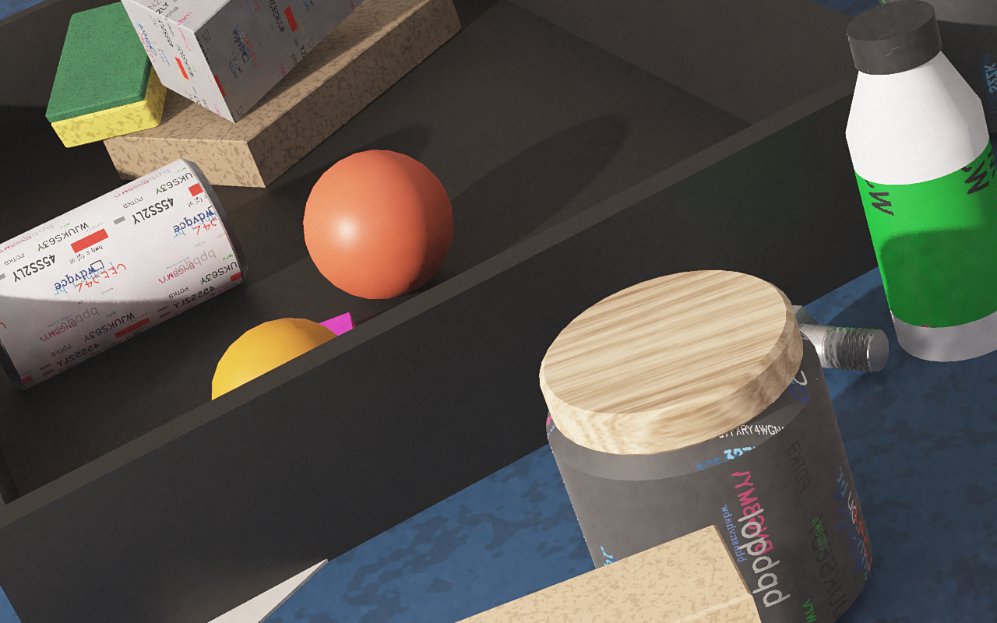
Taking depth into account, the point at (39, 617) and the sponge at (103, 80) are 46.4cm apart.
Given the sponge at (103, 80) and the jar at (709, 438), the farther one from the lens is the sponge.
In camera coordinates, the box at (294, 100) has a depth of 103.4cm.
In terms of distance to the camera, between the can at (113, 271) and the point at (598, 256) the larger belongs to the can at (113, 271).
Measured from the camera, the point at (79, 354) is 88.9cm away.
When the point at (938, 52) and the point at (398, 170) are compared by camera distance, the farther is the point at (398, 170).
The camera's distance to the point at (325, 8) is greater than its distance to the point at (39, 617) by 37.9cm.
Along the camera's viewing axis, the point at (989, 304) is 68.1cm out.
